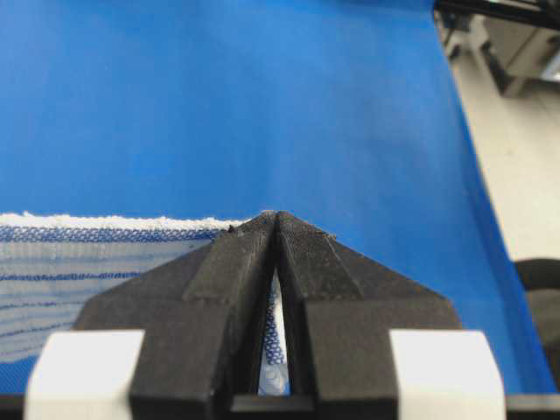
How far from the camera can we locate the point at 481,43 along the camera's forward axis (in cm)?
154.6

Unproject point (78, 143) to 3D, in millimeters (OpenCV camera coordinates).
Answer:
(-125, -41, 362)

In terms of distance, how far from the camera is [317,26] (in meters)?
0.48

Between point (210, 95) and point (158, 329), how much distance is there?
0.34 meters

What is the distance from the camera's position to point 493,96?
1.47 meters

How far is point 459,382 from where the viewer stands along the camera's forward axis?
0.07 metres

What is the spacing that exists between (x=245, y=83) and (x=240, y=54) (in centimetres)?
3.0

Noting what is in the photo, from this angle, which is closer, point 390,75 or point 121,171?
point 121,171

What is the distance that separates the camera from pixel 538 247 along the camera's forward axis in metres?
1.22

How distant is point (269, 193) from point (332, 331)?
0.29m

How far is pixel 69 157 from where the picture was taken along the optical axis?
35.5 cm

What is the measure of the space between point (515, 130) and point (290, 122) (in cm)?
117.4

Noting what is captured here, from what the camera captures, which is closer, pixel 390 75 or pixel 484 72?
pixel 390 75

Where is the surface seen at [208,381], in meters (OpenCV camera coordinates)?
(-0.008, 0.024, 0.076)

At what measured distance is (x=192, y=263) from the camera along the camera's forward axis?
0.366 feet

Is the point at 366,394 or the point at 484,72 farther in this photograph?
the point at 484,72

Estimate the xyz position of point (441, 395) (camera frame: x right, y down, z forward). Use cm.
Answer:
(2.3, 2.5, 7.4)

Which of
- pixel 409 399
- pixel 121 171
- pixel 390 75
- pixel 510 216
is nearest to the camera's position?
pixel 409 399

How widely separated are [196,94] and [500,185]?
1069 millimetres

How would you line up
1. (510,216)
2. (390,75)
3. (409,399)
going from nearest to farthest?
(409,399) < (390,75) < (510,216)

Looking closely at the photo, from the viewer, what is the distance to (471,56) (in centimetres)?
153.9

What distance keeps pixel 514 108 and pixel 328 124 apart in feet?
3.96

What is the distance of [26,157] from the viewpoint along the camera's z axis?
0.35m
